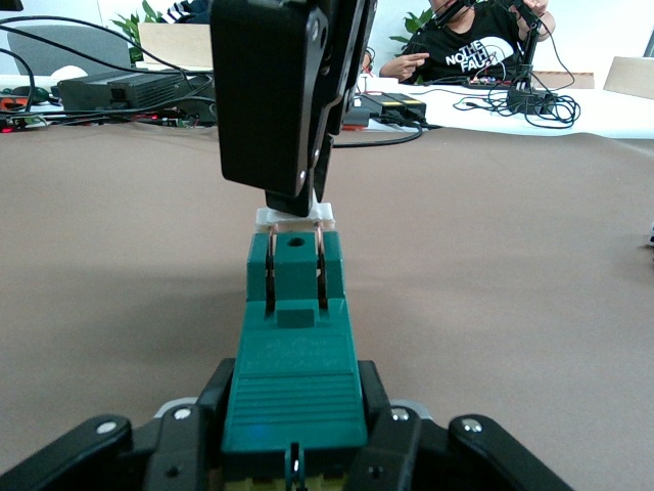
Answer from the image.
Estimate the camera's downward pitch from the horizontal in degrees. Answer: 29
